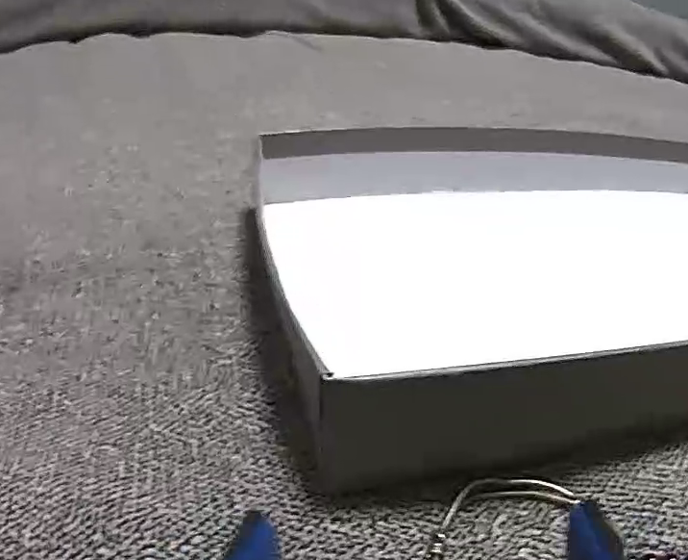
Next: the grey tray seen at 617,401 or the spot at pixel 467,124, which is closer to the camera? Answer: grey tray seen at 617,401
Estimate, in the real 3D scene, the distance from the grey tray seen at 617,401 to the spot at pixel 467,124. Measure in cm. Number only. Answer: 32.7
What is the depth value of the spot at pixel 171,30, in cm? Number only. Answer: 72.0
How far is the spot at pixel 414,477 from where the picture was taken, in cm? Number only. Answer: 13.5
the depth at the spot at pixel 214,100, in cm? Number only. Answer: 45.0
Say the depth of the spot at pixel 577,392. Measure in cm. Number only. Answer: 13.0
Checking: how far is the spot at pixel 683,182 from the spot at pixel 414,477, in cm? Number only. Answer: 30.3
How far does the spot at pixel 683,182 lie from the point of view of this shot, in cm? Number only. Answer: 33.3
